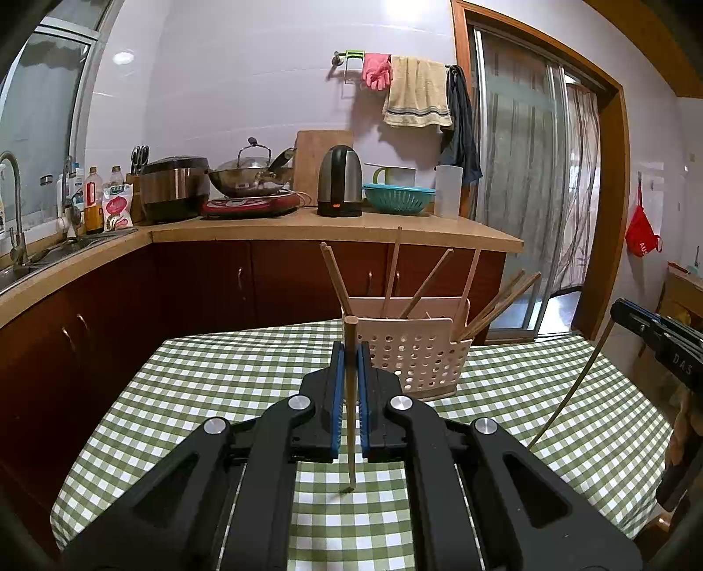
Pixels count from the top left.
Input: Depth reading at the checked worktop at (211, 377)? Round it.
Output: roughly 39cm
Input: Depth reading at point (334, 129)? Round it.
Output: roughly 108cm
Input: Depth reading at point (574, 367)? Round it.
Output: roughly 41cm
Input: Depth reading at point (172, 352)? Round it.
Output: roughly 44cm
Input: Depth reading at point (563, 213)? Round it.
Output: roughly 129cm
